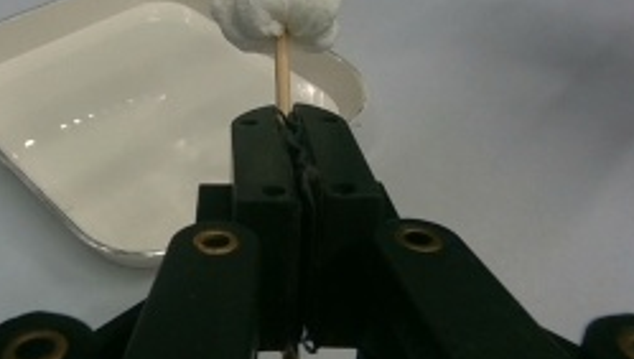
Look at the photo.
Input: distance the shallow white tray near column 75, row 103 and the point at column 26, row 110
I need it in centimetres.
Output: 2 cm
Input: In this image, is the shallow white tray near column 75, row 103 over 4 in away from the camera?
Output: yep
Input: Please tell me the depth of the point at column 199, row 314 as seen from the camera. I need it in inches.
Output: 2 in
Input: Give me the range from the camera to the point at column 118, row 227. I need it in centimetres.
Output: 20 cm
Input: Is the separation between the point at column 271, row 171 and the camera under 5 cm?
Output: nope
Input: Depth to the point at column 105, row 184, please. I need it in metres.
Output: 0.21 m
